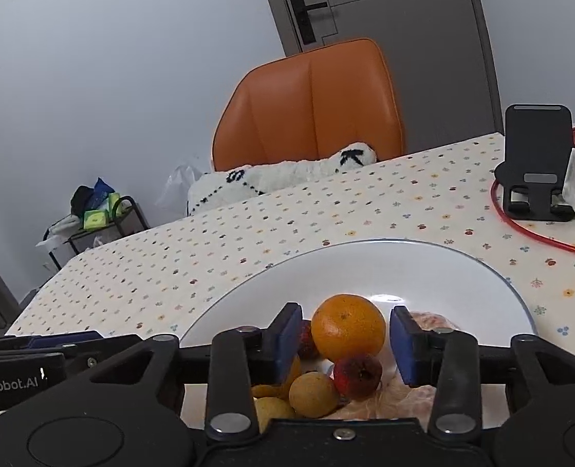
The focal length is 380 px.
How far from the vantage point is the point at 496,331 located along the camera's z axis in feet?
0.554

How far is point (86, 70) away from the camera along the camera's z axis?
164.2cm

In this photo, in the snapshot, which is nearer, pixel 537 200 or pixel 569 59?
pixel 537 200

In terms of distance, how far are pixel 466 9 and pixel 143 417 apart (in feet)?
5.862

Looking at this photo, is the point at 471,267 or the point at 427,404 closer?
the point at 427,404

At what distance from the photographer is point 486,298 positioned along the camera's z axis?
18.5 centimetres

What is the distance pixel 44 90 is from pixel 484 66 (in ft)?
7.389

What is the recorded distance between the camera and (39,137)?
1.844 meters

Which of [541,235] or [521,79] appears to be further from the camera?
[521,79]

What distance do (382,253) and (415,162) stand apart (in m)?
0.247

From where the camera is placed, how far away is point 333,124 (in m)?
0.764

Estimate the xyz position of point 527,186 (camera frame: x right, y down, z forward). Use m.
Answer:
(0.202, -0.040, 0.277)

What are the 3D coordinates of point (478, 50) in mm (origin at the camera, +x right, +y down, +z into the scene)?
(820, -814, 1402)

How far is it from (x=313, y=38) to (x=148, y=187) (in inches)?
43.80

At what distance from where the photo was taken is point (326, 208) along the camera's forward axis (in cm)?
42.6

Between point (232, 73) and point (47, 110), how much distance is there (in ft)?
3.673

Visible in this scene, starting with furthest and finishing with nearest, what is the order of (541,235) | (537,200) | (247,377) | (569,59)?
(569,59) > (537,200) > (541,235) > (247,377)

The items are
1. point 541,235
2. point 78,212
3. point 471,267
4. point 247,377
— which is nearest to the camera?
point 247,377

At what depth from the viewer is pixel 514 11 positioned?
1.025 m

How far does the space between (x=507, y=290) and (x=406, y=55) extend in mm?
1569

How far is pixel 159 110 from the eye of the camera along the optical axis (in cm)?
172.1

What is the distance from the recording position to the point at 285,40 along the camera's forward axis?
4.925ft

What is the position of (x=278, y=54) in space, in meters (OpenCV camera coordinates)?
(-0.059, -0.774, 1.548)
